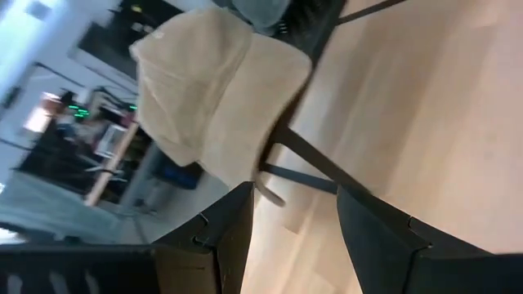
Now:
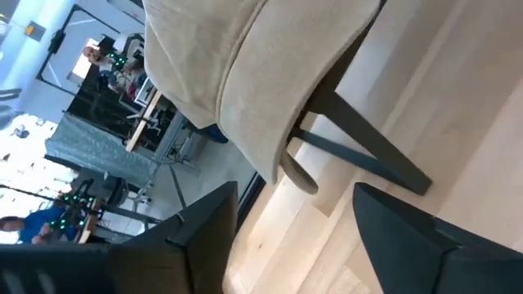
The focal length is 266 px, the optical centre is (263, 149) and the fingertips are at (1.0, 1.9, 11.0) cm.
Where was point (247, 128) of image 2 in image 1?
[228, 155]
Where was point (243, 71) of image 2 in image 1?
[224, 117]
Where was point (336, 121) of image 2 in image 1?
[295, 150]
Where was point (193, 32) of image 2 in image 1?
[183, 90]
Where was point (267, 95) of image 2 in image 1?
[242, 131]
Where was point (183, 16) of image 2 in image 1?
[175, 79]
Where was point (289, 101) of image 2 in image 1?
[258, 133]
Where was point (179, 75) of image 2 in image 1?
[170, 122]
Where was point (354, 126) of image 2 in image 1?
[309, 154]
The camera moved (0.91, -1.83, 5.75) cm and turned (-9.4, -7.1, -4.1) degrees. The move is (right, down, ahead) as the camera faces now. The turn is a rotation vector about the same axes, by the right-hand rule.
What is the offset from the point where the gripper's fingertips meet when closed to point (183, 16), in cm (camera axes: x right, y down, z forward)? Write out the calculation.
In image 1: (175, 79)
Lens distortion: small
With the camera's turn undone = (175, 79) rotated by (9.4, 7.1, 4.1) degrees = (213, 28)
Parallax in x = 213 − 183 = 30 px
Pixels from centre = 213 − 263 = -50 px
Depth = (focal length × move right − pixels from centre × move ahead) ÷ parallax = (266 × 0.91 − (-50) × 5.75) ÷ 30 = (242.06 − (-287.5)) ÷ 30 = 529.56 ÷ 30 = 17.7 cm
Right of the camera ≈ -5.4 cm
Down from the camera ≈ -9.0 cm
From the fingertips = (right, down, depth) − fingertips = (-5.4, -9.0, 17.7) − (1.0, 1.9, 11.0) = (-6.4, -10.9, 6.7) cm
Would closing now pinch that exact spot? no
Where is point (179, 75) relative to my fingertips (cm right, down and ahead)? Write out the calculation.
In image 1: (170, 122)
Lens distortion: small
With the camera's turn undone = (170, 122) rotated by (9.4, 7.1, 4.1) degrees = (207, 73)
Parallax in x = 207 − 179 = 28 px
Pixels from centre = 207 − 263 = -56 px
Depth = (focal length × move right − pixels from centre × move ahead) ÷ parallax = (266 × 0.91 − (-56) × 5.75) ÷ 28 = (242.06 − (-322)) ÷ 28 = 564.06 ÷ 28 = 20.1 cm
Right of the camera = (x − centre x) × depth ÷ focal length = (179 − 263) × 20.1 ÷ 266 = -6.3 cm
Down from the camera = (y − centre y) × depth ÷ focal length = (75 − 149) × 20.1 ÷ 266 = -5.6 cm
From the fingertips = (right, down, depth) − fingertips = (-6.3, -5.6, 20.1) − (1.0, 1.9, 11.0) = (-7.3, -7.5, 9.1) cm
Would closing now pinch that exact spot? no
